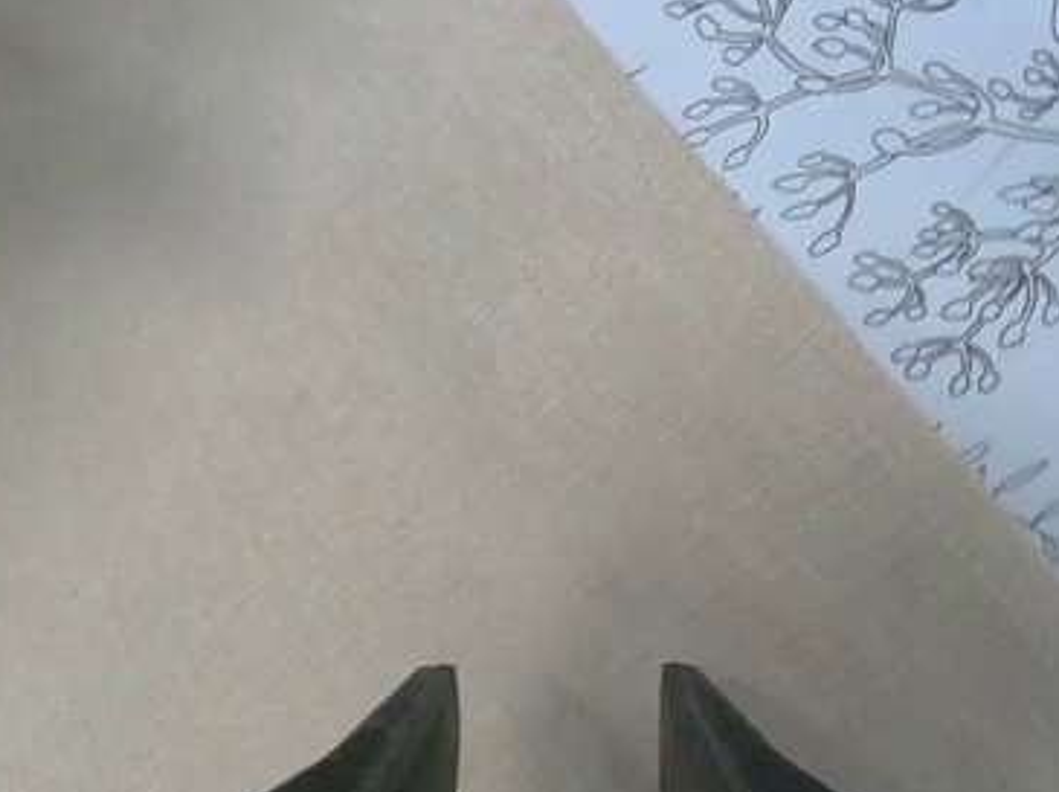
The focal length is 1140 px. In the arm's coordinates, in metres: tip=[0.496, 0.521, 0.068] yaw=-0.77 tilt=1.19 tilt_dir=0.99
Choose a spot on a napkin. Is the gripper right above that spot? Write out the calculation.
Napkin: pixel (161, 419)
Where the gripper would land: (654, 724)
Gap right in the image: about -0.108 m
Gap up in the image: about 0.068 m
Image right, in the arm's axes = (cos(yaw), sin(yaw)) = (cos(-0.77), sin(-0.77)) = (0.718, -0.696)
Image up, in the arm's axes = (-sin(yaw), cos(yaw)) = (0.696, 0.718)
Move = gap right * image right + gap up * image up = -0.108 * (0.718, -0.696) + 0.068 * (0.696, 0.718) = (-0.030, 0.124) m
Target = tip + move = (0.496, 0.521) + (-0.030, 0.124) = (0.466, 0.645) m
Length of the move = sqrt((-0.030)^2 + 0.124^2) = 0.128 m
Lined up (within 0.02 m)? 0.128 >= 0.02, so no
